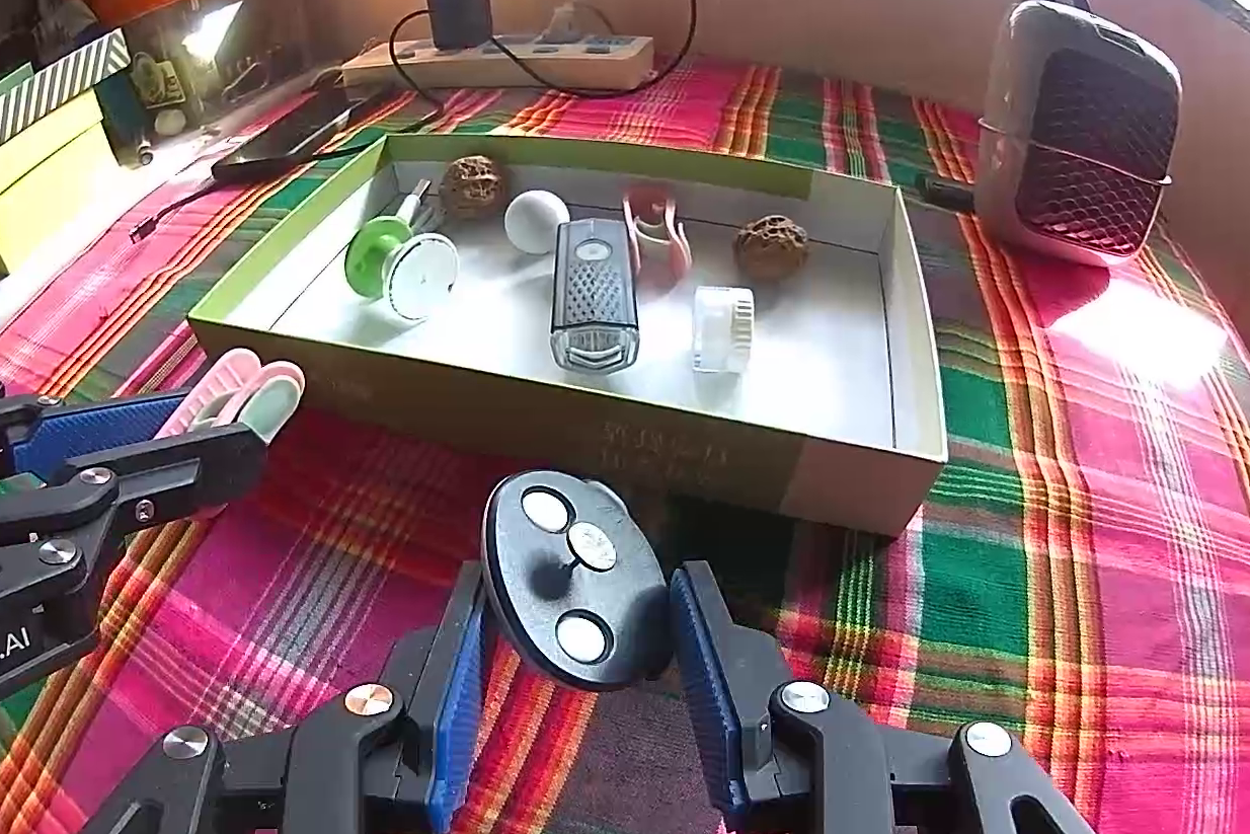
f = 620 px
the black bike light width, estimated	2.6 centimetres.
